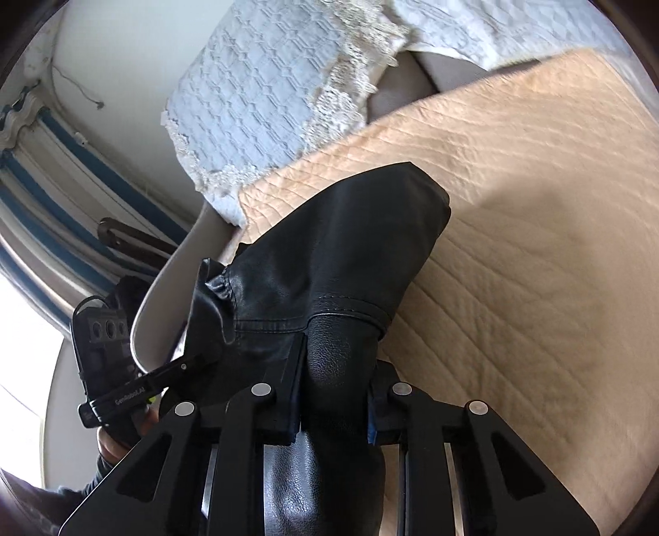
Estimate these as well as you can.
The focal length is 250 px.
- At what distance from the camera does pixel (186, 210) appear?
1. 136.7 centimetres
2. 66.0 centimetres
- 1. 136.7 centimetres
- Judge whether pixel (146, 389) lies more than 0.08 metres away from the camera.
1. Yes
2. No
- 1. Yes
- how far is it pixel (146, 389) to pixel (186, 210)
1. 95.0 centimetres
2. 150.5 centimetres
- 2. 150.5 centimetres
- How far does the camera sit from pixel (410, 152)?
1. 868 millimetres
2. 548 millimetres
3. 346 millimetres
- 3. 346 millimetres
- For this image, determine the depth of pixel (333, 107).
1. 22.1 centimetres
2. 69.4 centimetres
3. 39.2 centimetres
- 3. 39.2 centimetres
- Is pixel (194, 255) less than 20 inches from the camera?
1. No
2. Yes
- 1. No
